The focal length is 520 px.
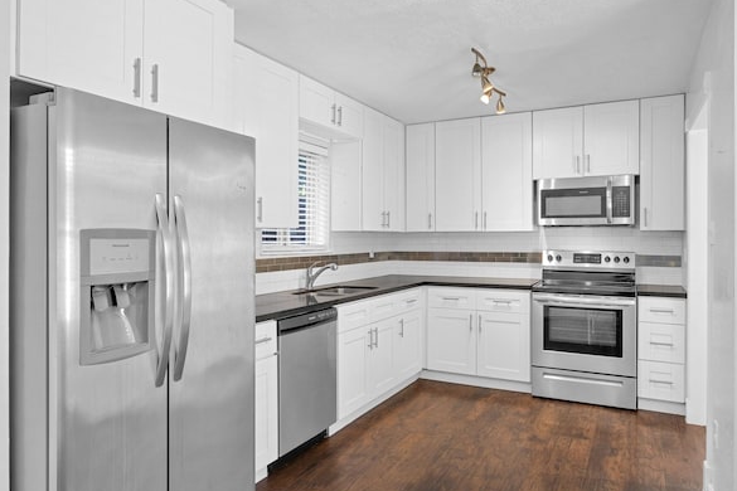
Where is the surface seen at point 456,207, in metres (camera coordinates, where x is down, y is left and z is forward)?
(-0.37, -0.84, 5.01)

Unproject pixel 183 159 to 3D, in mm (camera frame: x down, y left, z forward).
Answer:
(-319, 686, 1961)

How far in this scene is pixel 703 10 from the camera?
2.59 m

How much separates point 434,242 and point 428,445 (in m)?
2.55

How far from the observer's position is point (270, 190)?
3.20 meters

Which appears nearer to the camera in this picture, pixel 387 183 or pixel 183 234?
pixel 183 234

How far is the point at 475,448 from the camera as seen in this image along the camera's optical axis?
3207 mm

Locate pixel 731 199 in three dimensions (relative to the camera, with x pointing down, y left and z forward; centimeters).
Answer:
(-18, -140, 200)

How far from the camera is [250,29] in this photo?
9.48 ft

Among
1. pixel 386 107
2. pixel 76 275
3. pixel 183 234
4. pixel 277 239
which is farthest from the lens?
pixel 386 107

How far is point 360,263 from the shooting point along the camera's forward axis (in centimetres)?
504

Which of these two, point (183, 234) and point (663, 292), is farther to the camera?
point (663, 292)

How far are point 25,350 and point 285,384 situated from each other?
148 centimetres

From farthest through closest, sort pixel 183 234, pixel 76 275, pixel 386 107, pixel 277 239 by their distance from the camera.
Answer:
pixel 386 107 → pixel 277 239 → pixel 183 234 → pixel 76 275

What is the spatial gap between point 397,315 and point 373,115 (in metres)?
1.76

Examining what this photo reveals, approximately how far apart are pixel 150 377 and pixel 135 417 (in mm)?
136

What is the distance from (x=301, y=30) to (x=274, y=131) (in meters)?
0.63

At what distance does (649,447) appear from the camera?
3.23 meters

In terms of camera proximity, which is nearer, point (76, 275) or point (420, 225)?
point (76, 275)

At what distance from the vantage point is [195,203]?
2.02 m

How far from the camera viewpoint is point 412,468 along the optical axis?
9.62 feet

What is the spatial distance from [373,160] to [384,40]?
5.43ft

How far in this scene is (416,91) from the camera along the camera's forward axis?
406 centimetres
